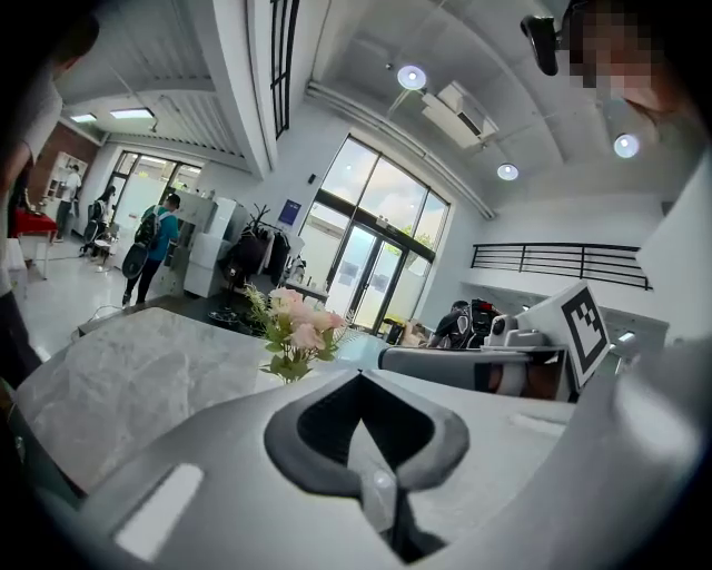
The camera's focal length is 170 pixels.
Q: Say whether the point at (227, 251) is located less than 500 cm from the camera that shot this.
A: Yep
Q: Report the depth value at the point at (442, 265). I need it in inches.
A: 169.0 in
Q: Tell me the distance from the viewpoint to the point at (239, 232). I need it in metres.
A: 2.694 m
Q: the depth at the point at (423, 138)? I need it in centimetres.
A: 319.5 cm
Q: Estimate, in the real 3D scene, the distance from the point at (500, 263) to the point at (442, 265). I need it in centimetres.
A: 161.7 cm
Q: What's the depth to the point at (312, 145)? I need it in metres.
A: 2.879 m
